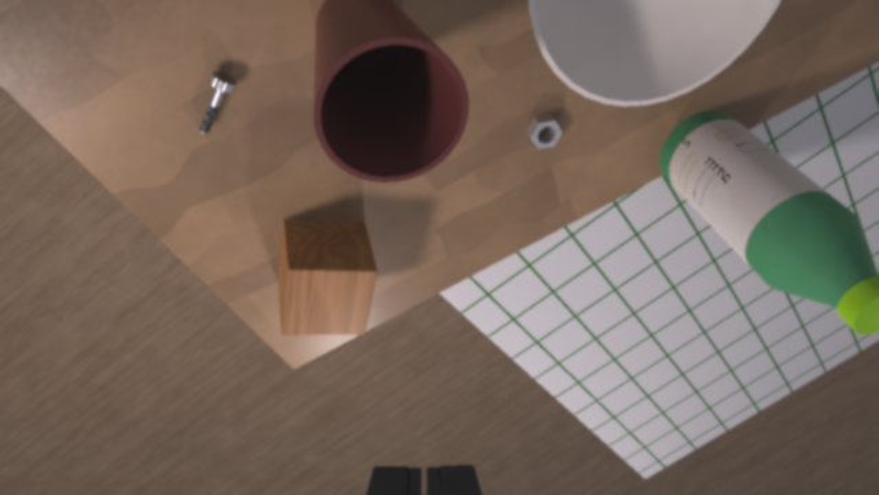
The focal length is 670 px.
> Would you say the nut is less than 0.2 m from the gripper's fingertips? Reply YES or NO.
NO
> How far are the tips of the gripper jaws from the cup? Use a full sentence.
The cup is located 0.281 m from the end effector's fingertips.
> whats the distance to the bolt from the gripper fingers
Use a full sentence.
The gap from the gripper tips to the bolt is around 0.305 m.
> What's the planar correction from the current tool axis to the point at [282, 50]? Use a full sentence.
Aligning the claw with the point at [282, 50] in the tool frame takes 0.079 m to the left and 0.048 m up.
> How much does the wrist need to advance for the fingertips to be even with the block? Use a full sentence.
The axial distance from the jaws to the block is 0.282 m.
